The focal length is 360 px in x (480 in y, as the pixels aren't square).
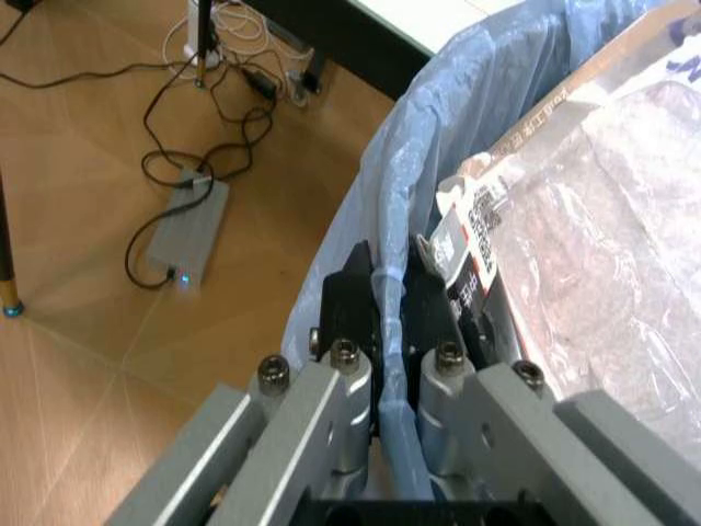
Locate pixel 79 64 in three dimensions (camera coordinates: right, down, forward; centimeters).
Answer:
(-84.9, -47.4, 110.9)

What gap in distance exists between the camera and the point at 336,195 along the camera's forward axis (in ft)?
4.152

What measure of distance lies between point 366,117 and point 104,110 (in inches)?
37.19

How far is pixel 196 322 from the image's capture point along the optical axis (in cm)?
89.5

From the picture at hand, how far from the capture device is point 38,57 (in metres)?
1.067

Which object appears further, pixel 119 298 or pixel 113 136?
pixel 113 136

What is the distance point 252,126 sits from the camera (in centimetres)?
126.4

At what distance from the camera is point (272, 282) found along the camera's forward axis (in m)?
1.025

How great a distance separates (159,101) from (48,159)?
34.2 centimetres

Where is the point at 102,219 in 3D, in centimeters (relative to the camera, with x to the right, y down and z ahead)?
(-64.5, -9.0, 92.1)

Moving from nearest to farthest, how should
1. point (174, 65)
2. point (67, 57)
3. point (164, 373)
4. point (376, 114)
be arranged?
point (164, 373)
point (67, 57)
point (174, 65)
point (376, 114)

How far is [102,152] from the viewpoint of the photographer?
1.004 metres

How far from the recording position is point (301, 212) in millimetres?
1179

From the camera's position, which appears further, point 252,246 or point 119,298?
point 252,246

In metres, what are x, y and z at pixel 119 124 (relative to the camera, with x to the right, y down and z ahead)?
(-0.694, -0.320, 1.067)

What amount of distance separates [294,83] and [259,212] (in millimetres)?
474

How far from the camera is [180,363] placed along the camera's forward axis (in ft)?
2.753

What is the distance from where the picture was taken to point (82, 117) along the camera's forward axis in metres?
1.030

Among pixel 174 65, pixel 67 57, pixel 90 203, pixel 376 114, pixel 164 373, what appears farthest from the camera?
pixel 376 114

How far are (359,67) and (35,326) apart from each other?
867 mm

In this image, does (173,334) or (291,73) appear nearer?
(173,334)

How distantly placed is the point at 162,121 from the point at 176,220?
0.335m

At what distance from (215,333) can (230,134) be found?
56.3 centimetres
